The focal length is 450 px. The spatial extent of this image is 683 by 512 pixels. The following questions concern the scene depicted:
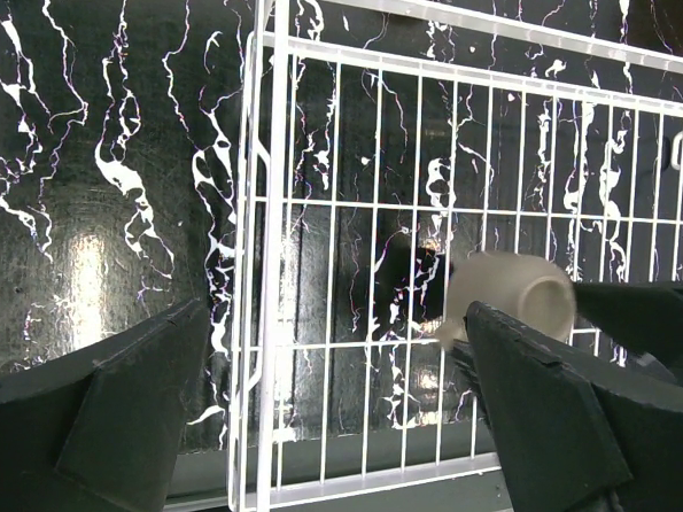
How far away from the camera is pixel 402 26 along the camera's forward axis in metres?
0.321

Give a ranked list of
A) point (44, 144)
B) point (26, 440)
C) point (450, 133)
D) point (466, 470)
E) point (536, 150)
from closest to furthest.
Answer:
point (26, 440) → point (44, 144) → point (466, 470) → point (450, 133) → point (536, 150)

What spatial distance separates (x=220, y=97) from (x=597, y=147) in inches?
12.33

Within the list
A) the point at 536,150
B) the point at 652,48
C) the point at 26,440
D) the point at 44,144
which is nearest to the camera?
the point at 26,440

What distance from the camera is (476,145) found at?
1.127 ft

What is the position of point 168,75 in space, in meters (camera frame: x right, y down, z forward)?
(-0.106, -0.111, 0.274)

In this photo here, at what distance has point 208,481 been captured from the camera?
0.292m

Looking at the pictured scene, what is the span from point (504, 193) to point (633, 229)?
14.3 cm

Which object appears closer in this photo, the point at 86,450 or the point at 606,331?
the point at 86,450

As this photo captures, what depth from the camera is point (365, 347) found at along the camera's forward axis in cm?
32.1

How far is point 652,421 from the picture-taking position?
0.062m

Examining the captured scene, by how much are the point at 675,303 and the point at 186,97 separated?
0.964 feet

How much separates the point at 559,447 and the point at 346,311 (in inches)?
9.08

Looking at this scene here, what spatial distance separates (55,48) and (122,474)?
0.854 feet

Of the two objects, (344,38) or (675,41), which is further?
(675,41)

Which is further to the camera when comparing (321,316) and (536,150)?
(536,150)

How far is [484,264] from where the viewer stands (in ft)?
0.904

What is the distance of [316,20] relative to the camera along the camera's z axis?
301mm

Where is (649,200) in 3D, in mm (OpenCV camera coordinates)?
(281, -51, 402)

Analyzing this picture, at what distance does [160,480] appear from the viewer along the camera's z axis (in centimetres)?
11.0

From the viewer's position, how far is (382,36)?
316 millimetres

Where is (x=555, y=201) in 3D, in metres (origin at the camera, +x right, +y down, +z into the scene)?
(0.178, -0.045, 0.369)

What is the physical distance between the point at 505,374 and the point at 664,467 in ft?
0.183
